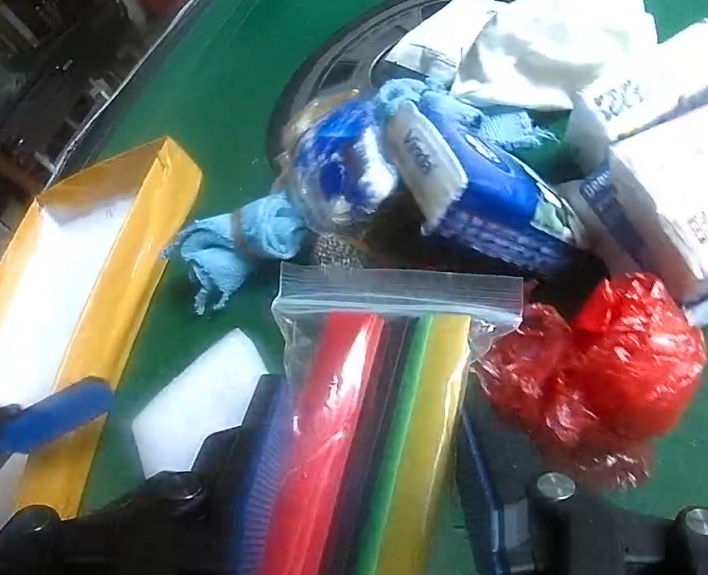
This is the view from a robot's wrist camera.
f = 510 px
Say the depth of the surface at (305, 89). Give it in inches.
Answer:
13.8 inches.
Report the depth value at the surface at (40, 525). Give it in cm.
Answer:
6.7 centimetres.
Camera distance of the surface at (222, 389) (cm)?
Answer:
22.5 centimetres.
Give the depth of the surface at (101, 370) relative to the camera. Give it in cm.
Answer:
26.7 centimetres.
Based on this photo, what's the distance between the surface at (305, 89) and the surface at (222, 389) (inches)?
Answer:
9.0 inches.
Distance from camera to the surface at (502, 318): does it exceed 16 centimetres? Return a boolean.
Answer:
False
